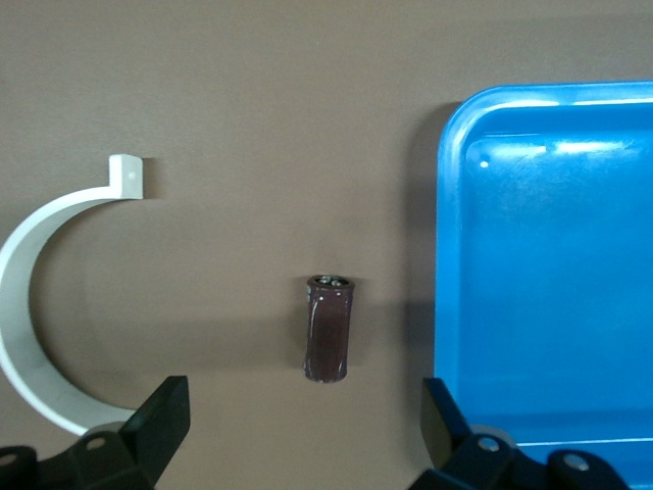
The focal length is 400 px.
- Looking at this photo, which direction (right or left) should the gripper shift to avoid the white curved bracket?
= right
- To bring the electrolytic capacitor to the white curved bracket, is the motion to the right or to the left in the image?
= left
